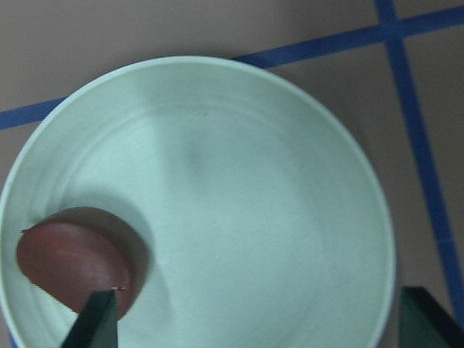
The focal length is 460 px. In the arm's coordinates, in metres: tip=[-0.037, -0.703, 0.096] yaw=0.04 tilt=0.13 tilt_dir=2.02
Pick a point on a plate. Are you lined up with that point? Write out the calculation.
Plate: at (250, 194)
Spot straight below the gripper: (251, 242)
Error right in the image ≈ 0.001 m
Error up in the image ≈ 0.027 m
Image right, in the arm's axes = (cos(yaw), sin(yaw)) = (cos(0.04), sin(0.04)) = (0.999, 0.040)
Image up, in the arm's axes = (-sin(yaw), cos(yaw)) = (-0.040, 0.999)
Move = error right · image right + error up · image up = 0.001 · (0.999, 0.040) + 0.027 · (-0.040, 0.999) = (0.000, 0.027) m
Target = tip + move = (-0.037, -0.703) + (0.000, 0.027) = (-0.037, -0.676) m
Length of the move = √(0.000² + 0.027²) = 0.027 m
Lined up (within 0.02 m)? 0.027 ≥ 0.02, so no
